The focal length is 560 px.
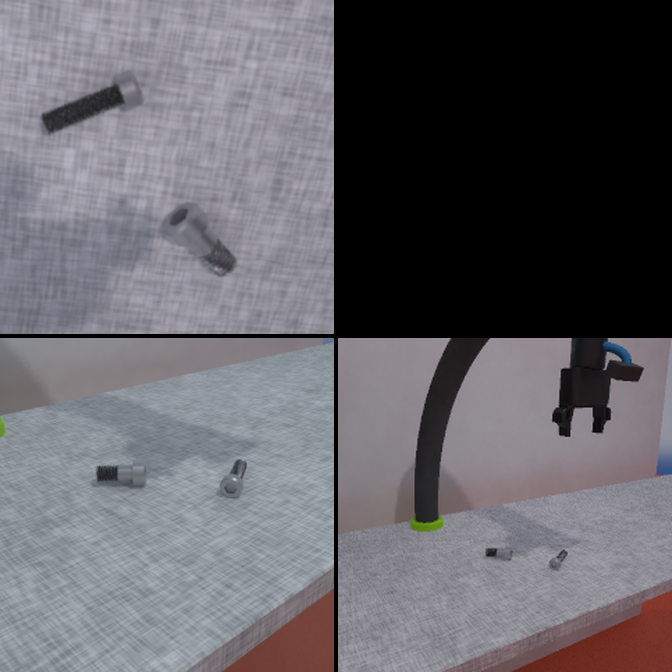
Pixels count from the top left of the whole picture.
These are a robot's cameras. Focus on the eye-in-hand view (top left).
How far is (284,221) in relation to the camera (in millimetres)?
434

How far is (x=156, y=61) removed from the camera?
371mm

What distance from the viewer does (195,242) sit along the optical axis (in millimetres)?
404

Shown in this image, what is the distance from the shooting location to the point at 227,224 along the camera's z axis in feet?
1.412

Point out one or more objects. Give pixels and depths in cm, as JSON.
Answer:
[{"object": "bolt", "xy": [94, 104], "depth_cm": 36.0}]

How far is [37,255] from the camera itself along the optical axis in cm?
42.4

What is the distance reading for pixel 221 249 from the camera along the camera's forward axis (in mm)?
414

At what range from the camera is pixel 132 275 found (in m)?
0.440

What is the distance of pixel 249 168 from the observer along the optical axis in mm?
412
